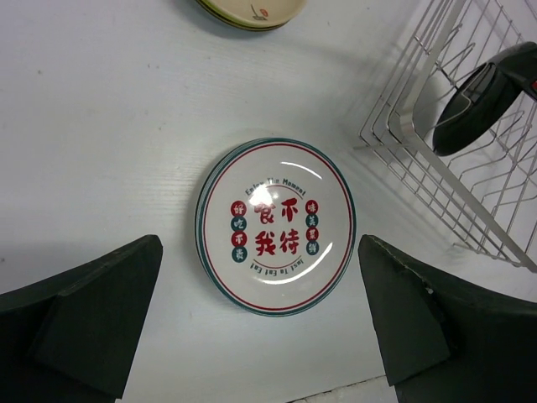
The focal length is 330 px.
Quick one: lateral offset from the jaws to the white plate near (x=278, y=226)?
1.3 cm right

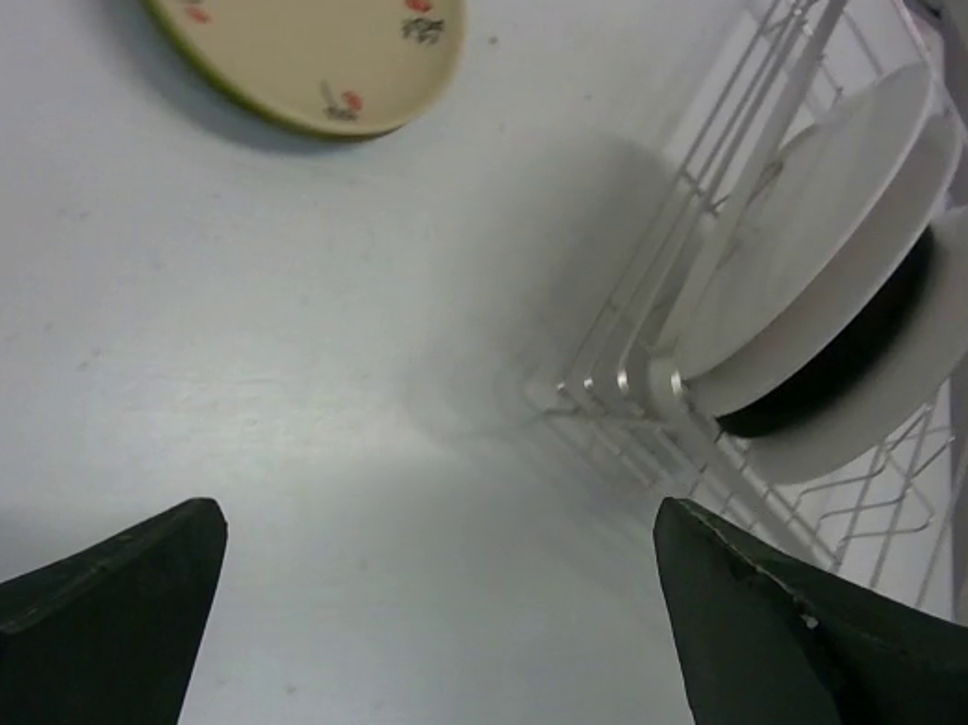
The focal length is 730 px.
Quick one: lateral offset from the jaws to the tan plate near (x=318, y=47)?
5.5 cm left

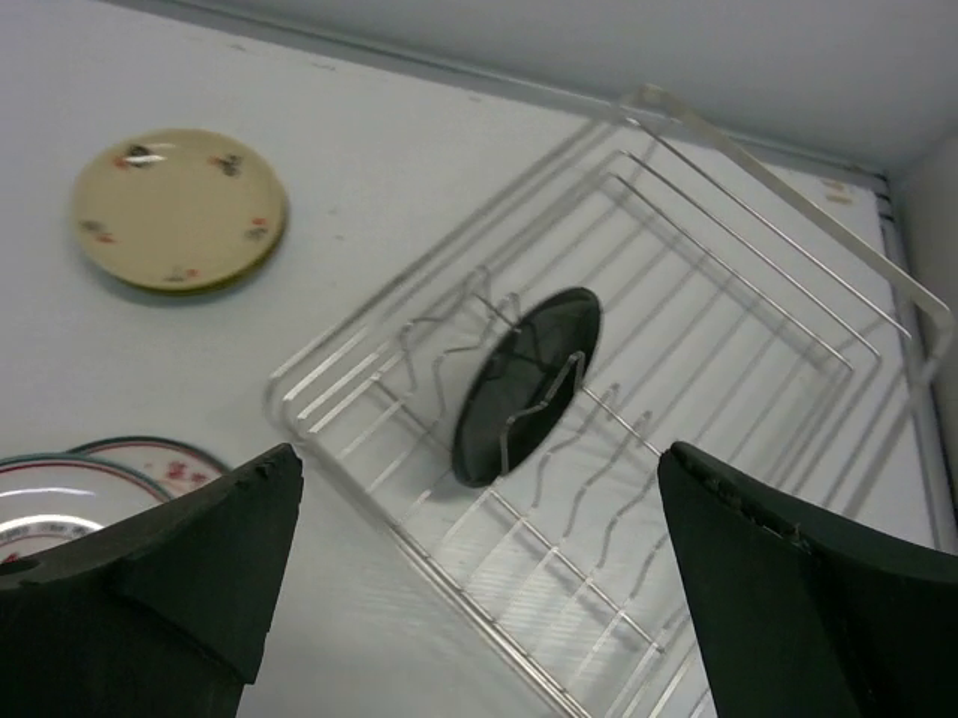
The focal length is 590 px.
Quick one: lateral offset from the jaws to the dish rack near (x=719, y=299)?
21.2 cm right

